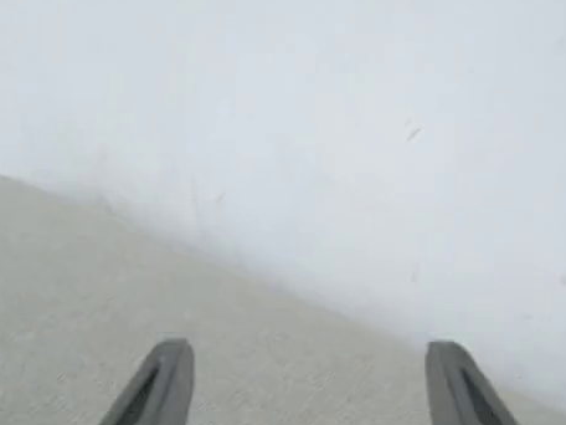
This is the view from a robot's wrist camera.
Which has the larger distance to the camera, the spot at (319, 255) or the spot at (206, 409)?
My answer is the spot at (319, 255).
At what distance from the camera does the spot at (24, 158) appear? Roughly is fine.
It's 83 centimeters away.
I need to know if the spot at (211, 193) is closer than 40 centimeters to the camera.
No
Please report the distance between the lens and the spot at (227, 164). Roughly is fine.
Maybe 64 centimeters.
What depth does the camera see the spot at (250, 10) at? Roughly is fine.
54 centimeters.
